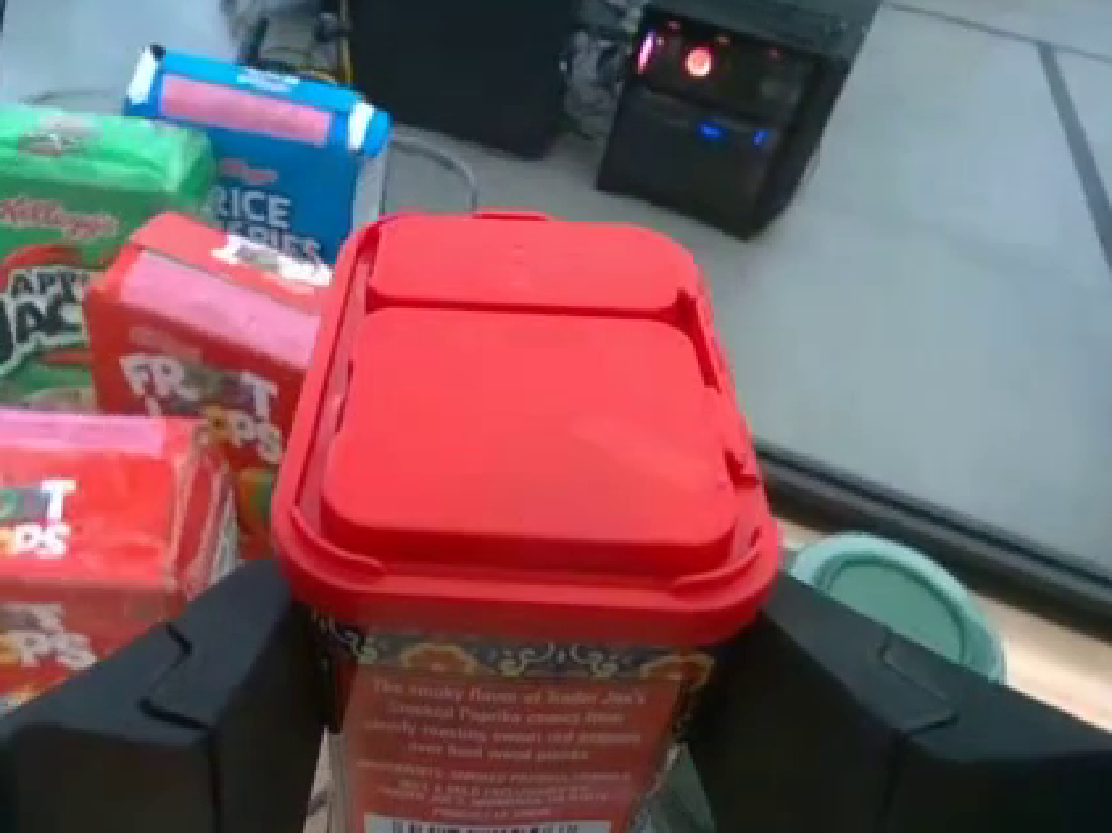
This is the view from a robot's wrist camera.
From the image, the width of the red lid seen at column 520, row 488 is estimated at five centimetres.
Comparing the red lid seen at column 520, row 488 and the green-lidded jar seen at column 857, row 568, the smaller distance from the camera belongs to the red lid.
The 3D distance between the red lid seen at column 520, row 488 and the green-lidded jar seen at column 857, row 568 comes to fourteen centimetres.
